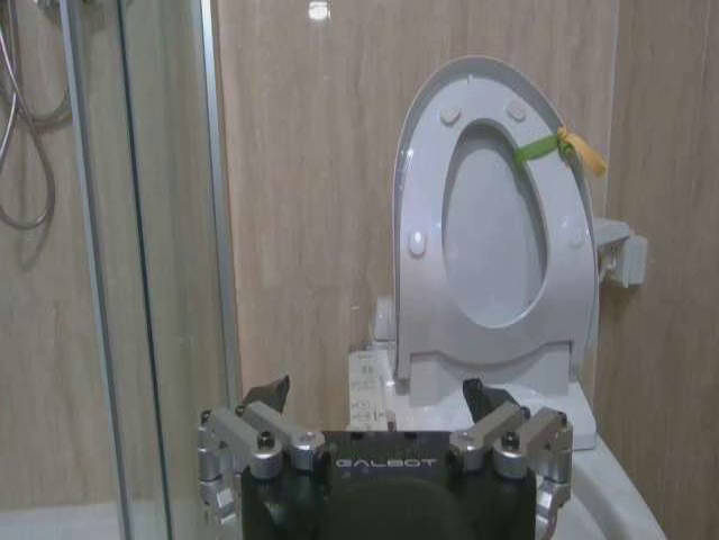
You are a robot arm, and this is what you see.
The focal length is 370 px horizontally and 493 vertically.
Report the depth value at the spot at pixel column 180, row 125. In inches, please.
29 in.

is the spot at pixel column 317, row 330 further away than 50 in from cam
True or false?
False.

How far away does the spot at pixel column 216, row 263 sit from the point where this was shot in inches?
Close to 31 in.

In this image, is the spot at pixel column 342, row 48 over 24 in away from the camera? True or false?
True.

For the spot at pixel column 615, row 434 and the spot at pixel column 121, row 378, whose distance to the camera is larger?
The farther one is the spot at pixel column 615, row 434.

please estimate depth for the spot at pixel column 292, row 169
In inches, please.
38 in.

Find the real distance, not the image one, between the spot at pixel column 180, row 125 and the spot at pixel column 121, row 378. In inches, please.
Best guess: 17 in.

